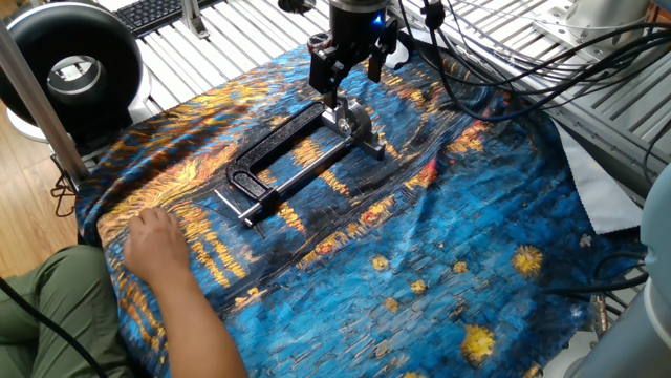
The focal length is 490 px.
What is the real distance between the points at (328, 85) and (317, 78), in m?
0.020
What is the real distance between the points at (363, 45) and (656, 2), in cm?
37.7
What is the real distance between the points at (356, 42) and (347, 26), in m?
0.045
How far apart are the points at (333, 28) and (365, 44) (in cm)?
5.9
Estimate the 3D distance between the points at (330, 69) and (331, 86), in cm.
2.7
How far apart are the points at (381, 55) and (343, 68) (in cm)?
8.0
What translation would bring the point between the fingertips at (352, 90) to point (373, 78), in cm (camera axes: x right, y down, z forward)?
3.3, -2.3, 1.4
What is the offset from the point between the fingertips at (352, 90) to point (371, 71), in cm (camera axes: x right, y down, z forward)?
3.0, -3.2, 1.0
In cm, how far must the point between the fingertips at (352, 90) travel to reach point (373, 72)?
4.5
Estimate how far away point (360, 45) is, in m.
0.674
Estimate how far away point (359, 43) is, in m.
0.670
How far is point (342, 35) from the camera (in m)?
0.637
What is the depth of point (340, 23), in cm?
62.7
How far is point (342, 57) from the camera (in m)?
0.666
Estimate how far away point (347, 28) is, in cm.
62.6
